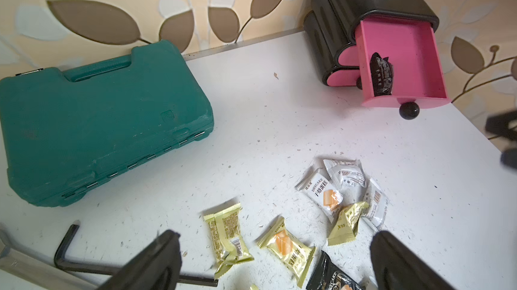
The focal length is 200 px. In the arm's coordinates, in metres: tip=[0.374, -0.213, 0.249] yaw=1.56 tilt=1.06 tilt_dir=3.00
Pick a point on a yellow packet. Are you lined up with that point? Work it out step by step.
Yellow packet: at (231, 251)
Spot straight below the gripper: (243, 257)
Error right in the picture ≈ -0.016 m
Error up in the picture ≈ 0.006 m
Picture right, in the arm's axes = (cos(yaw), sin(yaw)) = (cos(1.56), sin(1.56)) = (0.011, 1.000)
Picture up, in the arm's axes = (-sin(yaw), cos(yaw)) = (-1.000, 0.011)
Move = error right × picture right + error up × picture up = -0.016 × (0.011, 1.000) + 0.006 × (-1.000, 0.011) = (-0.006, -0.016) m
New position = tip + move = (0.374, -0.213) + (-0.006, -0.016) = (0.368, -0.229) m
Length of the move = √((-0.006)² + (-0.016)²) = 0.017 m
Lined up (within 0.02 m)? 0.017 < 0.02, so yes
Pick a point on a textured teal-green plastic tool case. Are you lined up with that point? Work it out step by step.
Textured teal-green plastic tool case: at (91, 119)
Spot straight below the gripper: (243, 257)
Error right in the picture ≈ -0.226 m
Error up in the picture ≈ 0.152 m
Picture right, in the arm's axes = (cos(yaw), sin(yaw)) = (cos(1.56), sin(1.56)) = (0.011, 1.000)
Picture up, in the arm's axes = (-sin(yaw), cos(yaw)) = (-1.000, 0.011)
Move = error right × picture right + error up × picture up = -0.226 × (0.011, 1.000) + 0.152 × (-1.000, 0.011) = (-0.154, -0.224) m
New position = tip + move = (0.374, -0.213) + (-0.154, -0.224) = (0.220, -0.437) m
Length of the move = √((-0.154)² + (-0.224)²) = 0.272 m
Lined up (within 0.02 m)? 0.272 ≥ 0.02, so no
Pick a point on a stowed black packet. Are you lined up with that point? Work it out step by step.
Stowed black packet: at (381, 67)
Spot straight below the gripper: (243, 257)
Error right in the picture ≈ 0.202 m
Error up in the picture ≈ 0.256 m
Picture right, in the arm's axes = (cos(yaw), sin(yaw)) = (cos(1.56), sin(1.56)) = (0.011, 1.000)
Picture up, in the arm's axes = (-sin(yaw), cos(yaw)) = (-1.000, 0.011)
Move = error right × picture right + error up × picture up = 0.202 × (0.011, 1.000) + 0.256 × (-1.000, 0.011) = (-0.254, 0.205) m
New position = tip + move = (0.374, -0.213) + (-0.254, 0.205) = (0.120, -0.008) m
Length of the move = √((-0.254)² + 0.205²) = 0.326 m
Lined up (within 0.02 m)? 0.326 ≥ 0.02, so no
